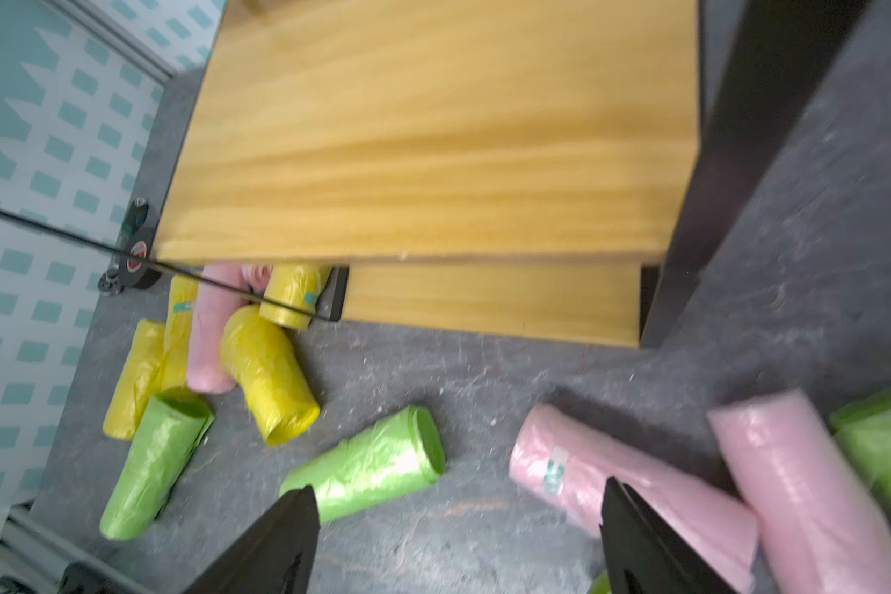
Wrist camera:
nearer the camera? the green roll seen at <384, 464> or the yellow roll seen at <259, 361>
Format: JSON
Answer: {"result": "green roll"}
